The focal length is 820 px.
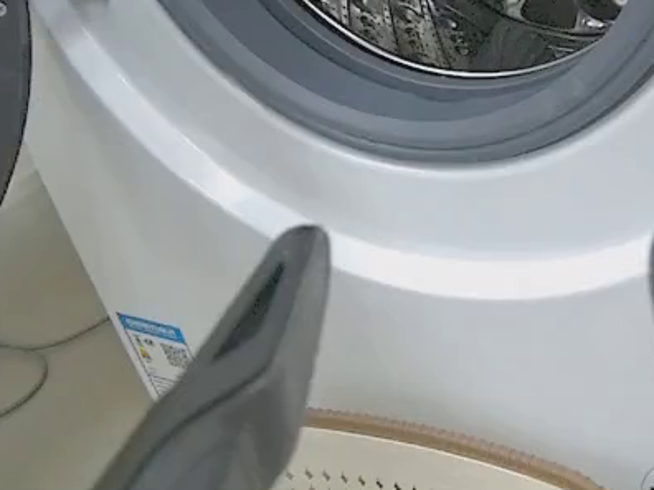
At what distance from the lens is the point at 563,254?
43.4cm

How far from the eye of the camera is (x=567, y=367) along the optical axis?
18.20 inches

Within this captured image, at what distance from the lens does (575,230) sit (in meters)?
0.420

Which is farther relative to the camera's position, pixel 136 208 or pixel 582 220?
pixel 136 208

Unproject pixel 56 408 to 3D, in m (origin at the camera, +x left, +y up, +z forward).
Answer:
(0.257, -0.157, 0.853)

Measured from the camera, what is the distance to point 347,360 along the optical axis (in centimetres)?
56.7

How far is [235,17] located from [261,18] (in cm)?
2.2

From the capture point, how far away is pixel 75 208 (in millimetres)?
634

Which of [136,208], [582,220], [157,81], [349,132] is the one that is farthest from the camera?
[136,208]

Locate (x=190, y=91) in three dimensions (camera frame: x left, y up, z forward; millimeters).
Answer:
(82, 96, 520)

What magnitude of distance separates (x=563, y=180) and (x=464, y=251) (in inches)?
3.33

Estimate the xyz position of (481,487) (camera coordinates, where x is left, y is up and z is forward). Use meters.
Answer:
(-0.095, -0.149, 0.498)

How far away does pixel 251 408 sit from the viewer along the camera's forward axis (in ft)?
0.289

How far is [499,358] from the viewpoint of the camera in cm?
48.8

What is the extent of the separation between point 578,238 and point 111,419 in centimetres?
54.2

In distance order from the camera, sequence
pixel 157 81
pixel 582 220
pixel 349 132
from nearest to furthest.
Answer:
1. pixel 582 220
2. pixel 349 132
3. pixel 157 81

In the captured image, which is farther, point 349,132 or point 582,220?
point 349,132

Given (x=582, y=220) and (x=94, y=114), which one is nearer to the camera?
(x=582, y=220)

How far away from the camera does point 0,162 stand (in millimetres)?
511

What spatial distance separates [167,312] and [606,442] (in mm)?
344

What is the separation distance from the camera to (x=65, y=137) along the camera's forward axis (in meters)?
0.587

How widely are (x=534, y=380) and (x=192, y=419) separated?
0.427 metres

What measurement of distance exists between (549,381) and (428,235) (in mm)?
115
